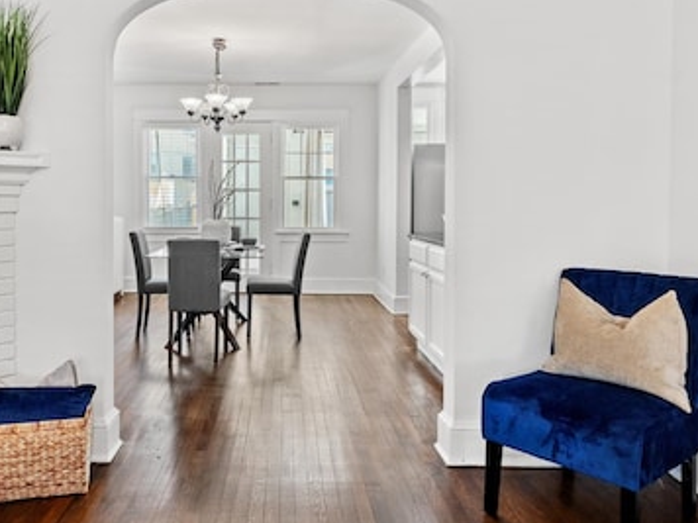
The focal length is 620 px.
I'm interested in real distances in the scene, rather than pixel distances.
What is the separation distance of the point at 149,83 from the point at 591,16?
549 cm

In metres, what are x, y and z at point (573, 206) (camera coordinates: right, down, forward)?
(0.99, -0.26, 2.93)

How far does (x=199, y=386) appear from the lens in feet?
12.8

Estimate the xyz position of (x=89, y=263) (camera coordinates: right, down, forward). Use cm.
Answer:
(-118, 1, 272)

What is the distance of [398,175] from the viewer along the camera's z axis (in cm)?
640

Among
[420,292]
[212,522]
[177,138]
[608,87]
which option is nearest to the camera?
[212,522]

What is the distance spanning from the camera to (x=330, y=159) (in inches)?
293

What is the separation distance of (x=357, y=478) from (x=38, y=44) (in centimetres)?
237

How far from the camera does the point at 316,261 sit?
7.57 meters

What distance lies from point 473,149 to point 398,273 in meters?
3.58

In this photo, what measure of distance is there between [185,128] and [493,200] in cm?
517

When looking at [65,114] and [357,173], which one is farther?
[357,173]

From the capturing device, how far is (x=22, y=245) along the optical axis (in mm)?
2645

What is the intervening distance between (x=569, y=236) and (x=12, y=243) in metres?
2.50

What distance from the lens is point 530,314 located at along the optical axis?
9.72ft

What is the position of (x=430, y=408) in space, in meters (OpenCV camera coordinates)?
(0.44, 0.82, 3.69)

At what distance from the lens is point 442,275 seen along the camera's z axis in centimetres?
426

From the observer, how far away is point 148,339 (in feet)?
16.5

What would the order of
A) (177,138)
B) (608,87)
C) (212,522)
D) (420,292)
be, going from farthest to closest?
(177,138) > (420,292) > (608,87) > (212,522)

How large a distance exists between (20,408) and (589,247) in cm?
253

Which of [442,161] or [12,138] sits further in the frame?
[442,161]

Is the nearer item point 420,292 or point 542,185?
point 542,185

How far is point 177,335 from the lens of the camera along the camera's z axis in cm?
462
